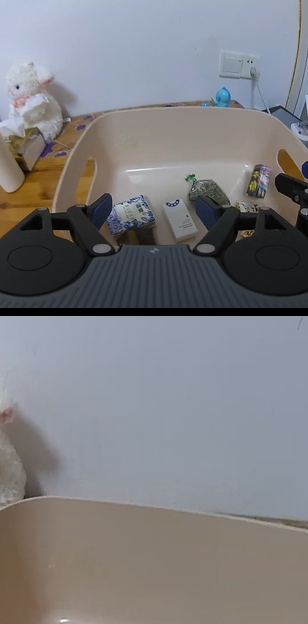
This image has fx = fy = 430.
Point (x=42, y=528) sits 359 millimetres from the camera.
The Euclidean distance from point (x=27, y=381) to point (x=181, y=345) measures 235 millimetres.
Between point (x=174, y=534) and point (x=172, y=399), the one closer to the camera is point (x=174, y=534).
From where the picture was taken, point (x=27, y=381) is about 635 millimetres away.
